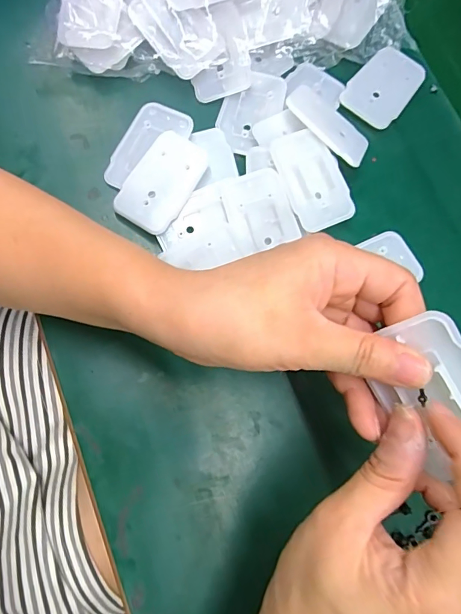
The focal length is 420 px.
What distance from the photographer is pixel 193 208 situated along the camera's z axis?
289 millimetres

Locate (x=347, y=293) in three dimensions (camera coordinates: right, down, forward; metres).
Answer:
(0.049, -0.006, 0.183)

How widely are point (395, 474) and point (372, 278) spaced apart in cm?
8.0

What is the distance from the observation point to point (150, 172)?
0.287 meters

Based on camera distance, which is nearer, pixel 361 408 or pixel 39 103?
pixel 361 408

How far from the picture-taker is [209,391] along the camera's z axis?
27.4 cm

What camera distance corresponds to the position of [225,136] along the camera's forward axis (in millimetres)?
309

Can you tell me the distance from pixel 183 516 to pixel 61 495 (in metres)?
0.140

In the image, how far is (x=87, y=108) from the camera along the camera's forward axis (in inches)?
12.26

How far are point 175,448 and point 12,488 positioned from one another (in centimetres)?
16.7

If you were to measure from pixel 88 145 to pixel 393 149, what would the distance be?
0.752ft

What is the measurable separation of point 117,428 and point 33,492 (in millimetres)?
137

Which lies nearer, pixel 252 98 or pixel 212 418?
pixel 212 418

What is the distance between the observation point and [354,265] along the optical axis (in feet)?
0.582

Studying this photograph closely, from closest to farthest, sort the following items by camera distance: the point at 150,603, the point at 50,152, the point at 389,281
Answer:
the point at 389,281 < the point at 150,603 < the point at 50,152

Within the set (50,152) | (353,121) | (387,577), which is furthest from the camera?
(353,121)

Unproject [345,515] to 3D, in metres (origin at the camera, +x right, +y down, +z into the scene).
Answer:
(0.046, 0.085, 0.175)

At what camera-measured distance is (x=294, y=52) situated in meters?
0.325

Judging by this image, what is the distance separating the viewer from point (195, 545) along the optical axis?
25.0 centimetres

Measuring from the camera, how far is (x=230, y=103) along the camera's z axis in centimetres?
31.9

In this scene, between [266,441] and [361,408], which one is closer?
[361,408]

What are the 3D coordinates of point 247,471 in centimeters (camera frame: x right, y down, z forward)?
(1.0, 10.3, 26.5)

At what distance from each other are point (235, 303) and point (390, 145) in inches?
9.27
